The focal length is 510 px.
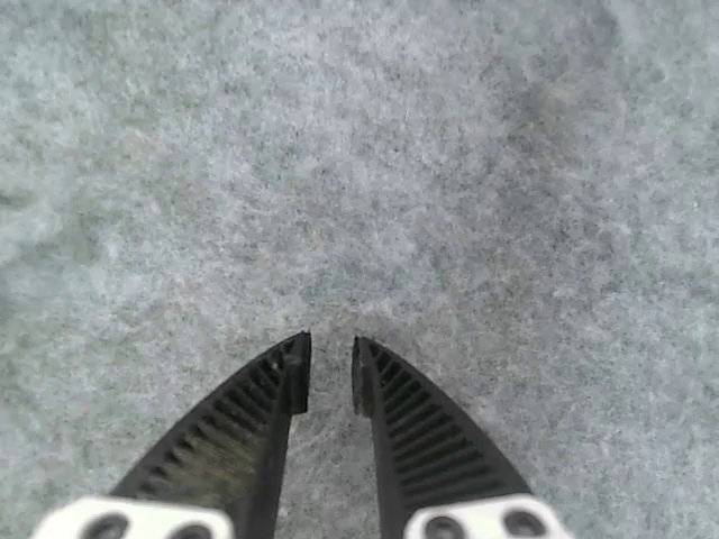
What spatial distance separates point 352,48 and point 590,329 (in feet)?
0.341

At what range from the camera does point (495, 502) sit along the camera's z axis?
76 millimetres

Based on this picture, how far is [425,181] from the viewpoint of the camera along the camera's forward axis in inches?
5.56

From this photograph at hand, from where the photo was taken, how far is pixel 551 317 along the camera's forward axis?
14.4cm

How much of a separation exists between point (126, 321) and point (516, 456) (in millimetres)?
109

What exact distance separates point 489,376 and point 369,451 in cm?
3.8

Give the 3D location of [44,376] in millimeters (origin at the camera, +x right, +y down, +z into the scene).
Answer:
(-80, 26, 124)

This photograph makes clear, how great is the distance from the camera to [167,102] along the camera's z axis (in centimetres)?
13.3

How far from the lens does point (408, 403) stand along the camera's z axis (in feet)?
0.344

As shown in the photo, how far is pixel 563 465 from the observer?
5.57 inches

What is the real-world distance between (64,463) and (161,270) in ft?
0.171

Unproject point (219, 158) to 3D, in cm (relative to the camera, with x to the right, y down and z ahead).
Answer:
(-3.9, -2.9, 13.4)

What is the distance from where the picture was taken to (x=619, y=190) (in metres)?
0.149

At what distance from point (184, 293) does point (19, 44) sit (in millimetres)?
77

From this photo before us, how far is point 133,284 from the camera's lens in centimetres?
12.9

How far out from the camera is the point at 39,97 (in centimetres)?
12.9

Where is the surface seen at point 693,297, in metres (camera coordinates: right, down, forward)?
(0.096, 0.008, 0.151)

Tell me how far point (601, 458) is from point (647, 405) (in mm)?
21
